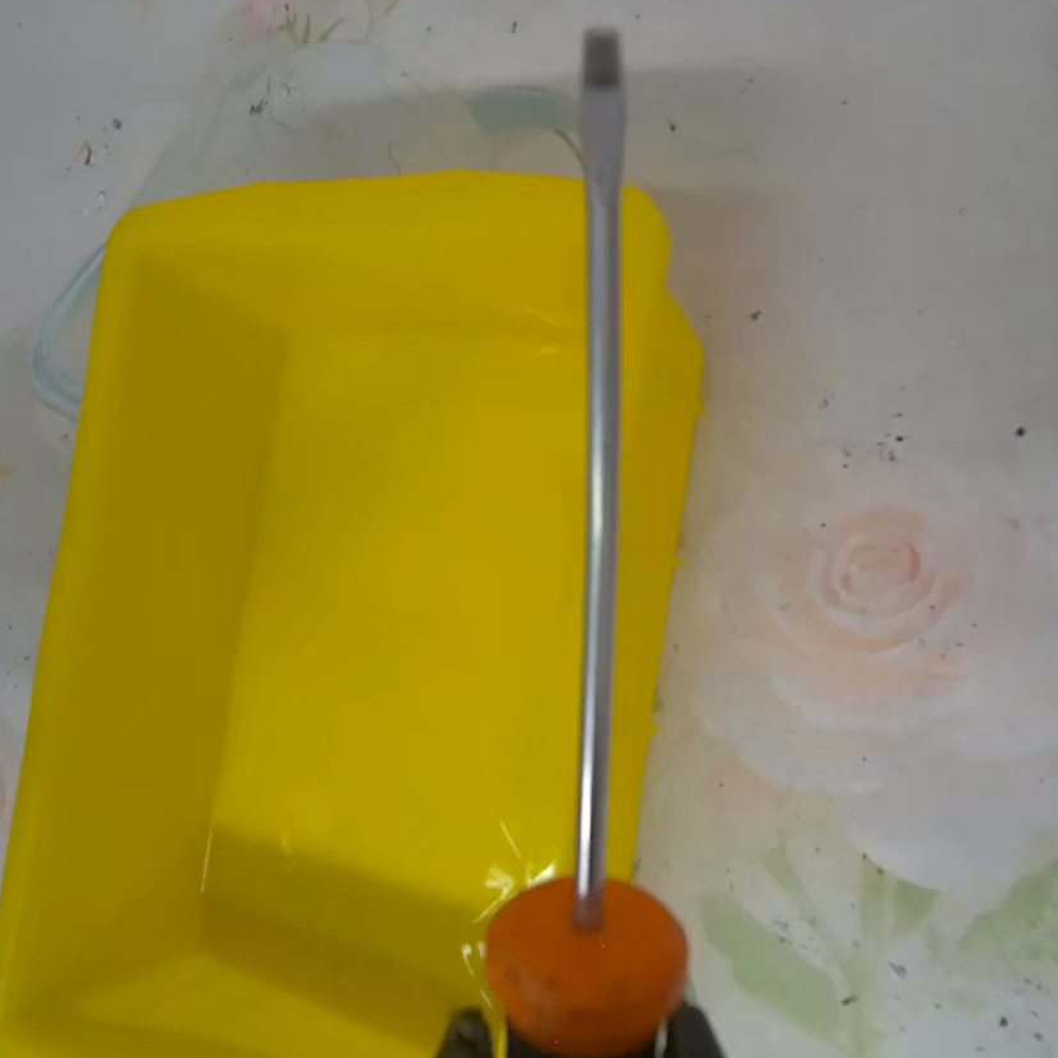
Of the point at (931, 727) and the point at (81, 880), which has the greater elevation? The point at (81, 880)
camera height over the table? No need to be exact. Approx. 25 centimetres
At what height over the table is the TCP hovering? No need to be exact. Approx. 16 centimetres
